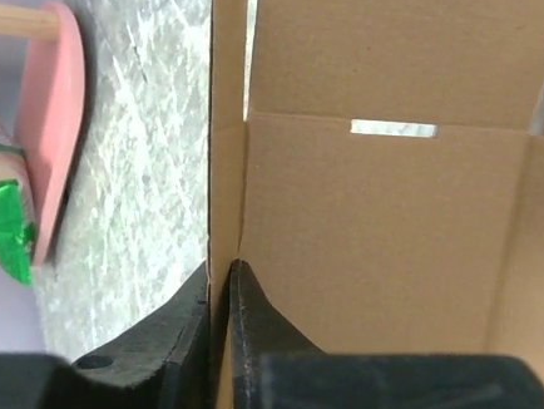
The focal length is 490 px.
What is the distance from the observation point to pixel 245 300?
4.28 inches

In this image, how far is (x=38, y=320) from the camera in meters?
0.788

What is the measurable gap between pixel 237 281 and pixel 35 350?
0.772 m

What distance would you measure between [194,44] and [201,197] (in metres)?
0.114

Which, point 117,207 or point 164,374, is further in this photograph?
point 117,207

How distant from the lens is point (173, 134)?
1.303ft

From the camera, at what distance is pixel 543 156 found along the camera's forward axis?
18.2cm

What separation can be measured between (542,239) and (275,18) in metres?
0.125

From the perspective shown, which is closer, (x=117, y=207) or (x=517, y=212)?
(x=517, y=212)

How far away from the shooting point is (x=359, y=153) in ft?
0.619

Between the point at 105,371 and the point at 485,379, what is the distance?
0.163 feet

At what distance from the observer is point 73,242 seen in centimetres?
60.5

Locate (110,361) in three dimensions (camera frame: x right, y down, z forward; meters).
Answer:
(-0.024, 0.024, 0.072)

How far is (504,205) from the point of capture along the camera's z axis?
0.627 ft

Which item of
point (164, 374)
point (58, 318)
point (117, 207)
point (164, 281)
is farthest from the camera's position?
point (58, 318)

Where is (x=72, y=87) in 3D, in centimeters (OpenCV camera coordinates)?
(-20.8, -12.2, 50.2)

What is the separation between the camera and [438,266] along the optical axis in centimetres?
20.0

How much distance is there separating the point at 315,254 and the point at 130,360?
0.128 metres

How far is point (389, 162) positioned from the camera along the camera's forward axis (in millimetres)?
190

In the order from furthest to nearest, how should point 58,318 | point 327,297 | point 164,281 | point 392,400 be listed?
point 58,318 → point 164,281 → point 327,297 → point 392,400

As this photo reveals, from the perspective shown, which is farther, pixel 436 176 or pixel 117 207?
pixel 117 207

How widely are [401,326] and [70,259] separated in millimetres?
517

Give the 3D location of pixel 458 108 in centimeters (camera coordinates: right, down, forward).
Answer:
(6.8, -3.5, 18.5)
